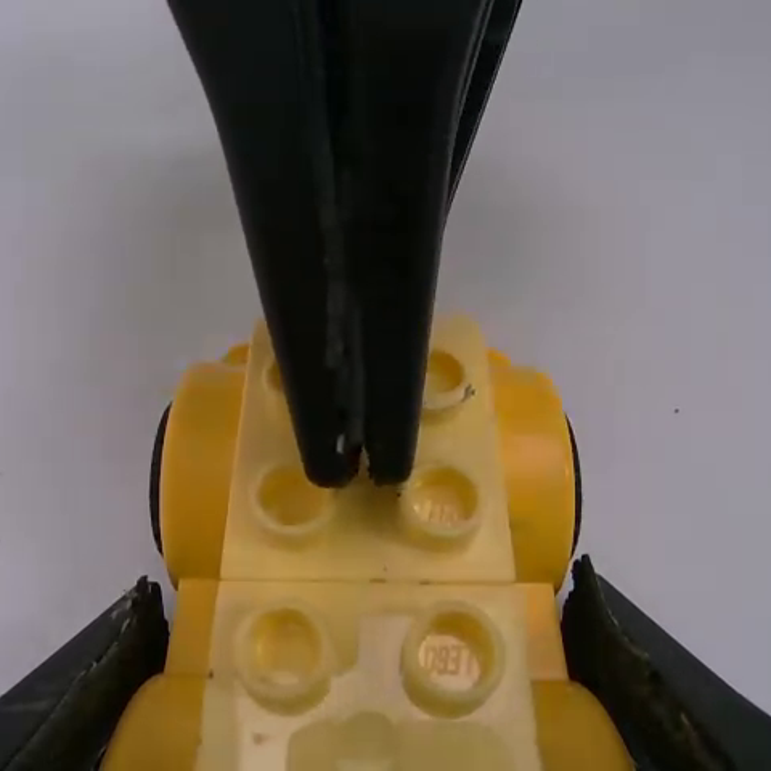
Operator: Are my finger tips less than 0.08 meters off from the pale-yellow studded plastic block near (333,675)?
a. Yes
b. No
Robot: a
